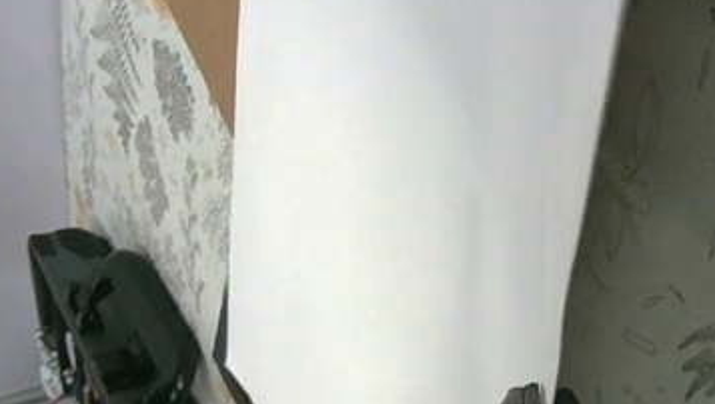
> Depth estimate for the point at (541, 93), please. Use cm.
It's roughly 23.3 cm from the lens.
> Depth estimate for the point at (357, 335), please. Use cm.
It's roughly 36.1 cm from the lens.
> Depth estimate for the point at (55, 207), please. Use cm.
It's roughly 85.4 cm from the lens.
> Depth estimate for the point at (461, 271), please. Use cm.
It's roughly 28.4 cm from the lens.
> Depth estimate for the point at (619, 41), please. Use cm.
It's roughly 20.5 cm from the lens.
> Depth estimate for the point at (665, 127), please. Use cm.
It's roughly 20.1 cm from the lens.
